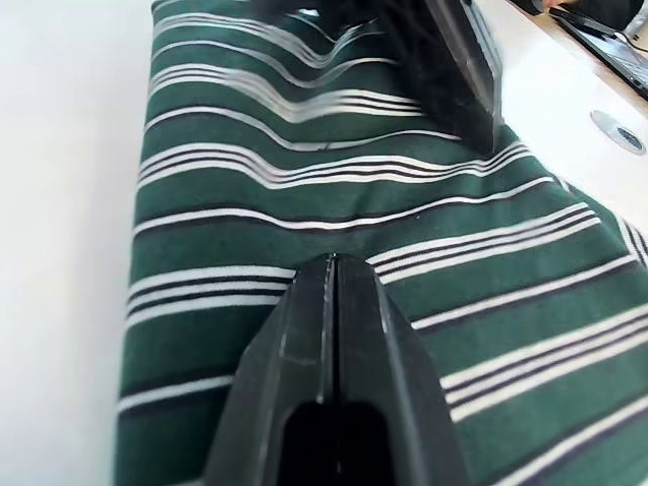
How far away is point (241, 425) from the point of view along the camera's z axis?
5.5 centimetres

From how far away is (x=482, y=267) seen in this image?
10.5cm

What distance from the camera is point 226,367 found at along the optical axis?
3.09 inches

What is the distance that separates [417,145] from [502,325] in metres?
0.077

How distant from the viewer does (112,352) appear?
0.320ft

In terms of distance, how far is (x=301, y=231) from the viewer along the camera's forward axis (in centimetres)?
10.0

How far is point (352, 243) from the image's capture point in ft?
0.340

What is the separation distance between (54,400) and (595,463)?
158 millimetres

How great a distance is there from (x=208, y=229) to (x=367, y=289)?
0.049 m

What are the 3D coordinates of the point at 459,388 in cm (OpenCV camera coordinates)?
(3.7, 4.0, 8.3)

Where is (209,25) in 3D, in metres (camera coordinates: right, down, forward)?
(-0.053, -0.100, 0.148)

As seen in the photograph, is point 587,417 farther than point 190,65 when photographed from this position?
No

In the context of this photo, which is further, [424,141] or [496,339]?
[424,141]

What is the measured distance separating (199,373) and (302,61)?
13.6cm

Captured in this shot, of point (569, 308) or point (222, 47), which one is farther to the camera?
point (222, 47)

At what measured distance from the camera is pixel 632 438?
8.4 cm

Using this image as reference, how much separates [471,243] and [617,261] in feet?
0.190

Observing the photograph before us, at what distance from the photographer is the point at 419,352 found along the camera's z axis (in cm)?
6.0

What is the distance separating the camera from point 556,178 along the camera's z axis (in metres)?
0.132

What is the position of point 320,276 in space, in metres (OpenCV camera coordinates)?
(-0.001, 0.008, 0.079)

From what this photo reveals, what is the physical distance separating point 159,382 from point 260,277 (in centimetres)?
3.8
